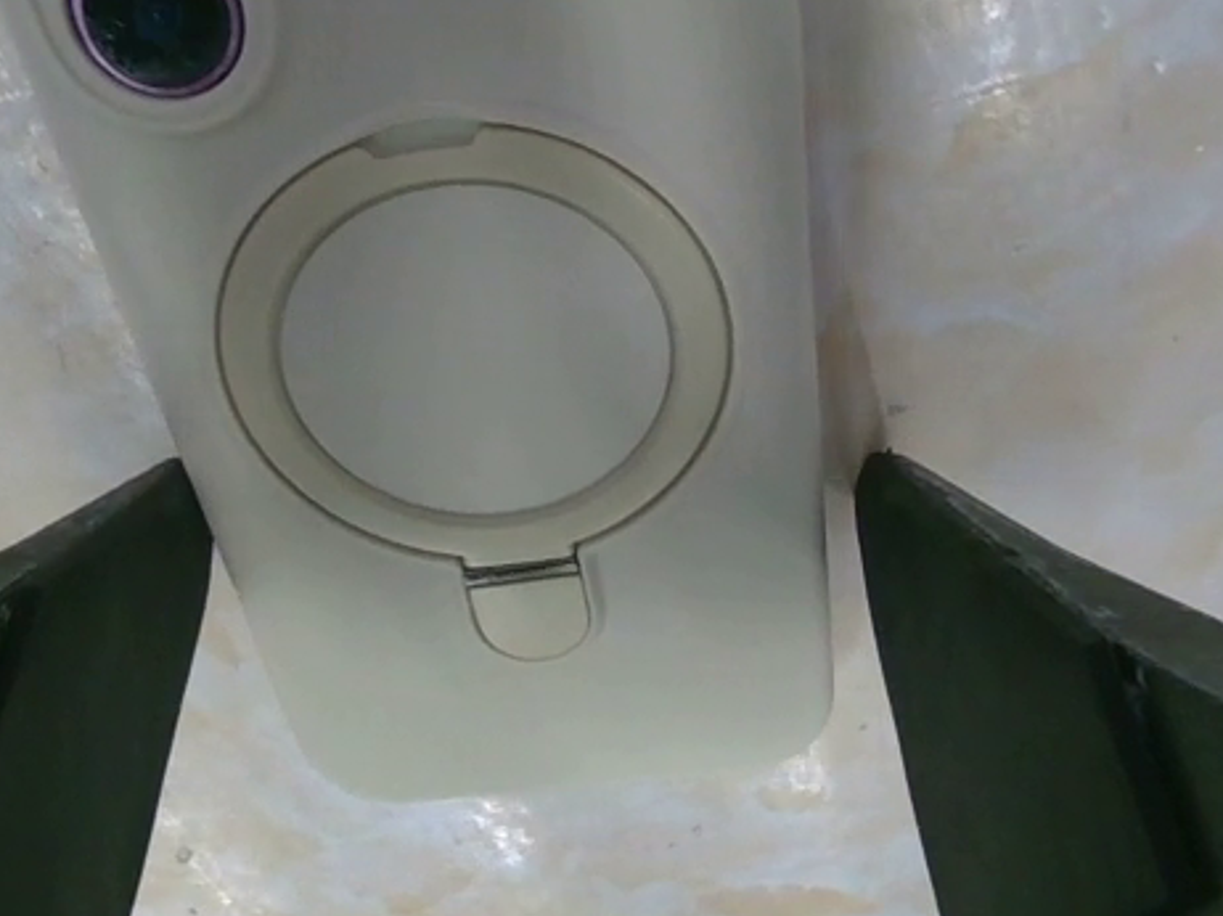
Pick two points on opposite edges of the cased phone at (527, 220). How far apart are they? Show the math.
Actual size ≈ 7.7 cm
Endpoints: (94, 240), (805, 208)
Size in pixels = sqrt((805 - 94)^2 + (240 - 208)^2) = 712 px
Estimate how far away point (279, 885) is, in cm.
19.4
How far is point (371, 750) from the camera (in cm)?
16.1
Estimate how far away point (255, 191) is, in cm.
11.7
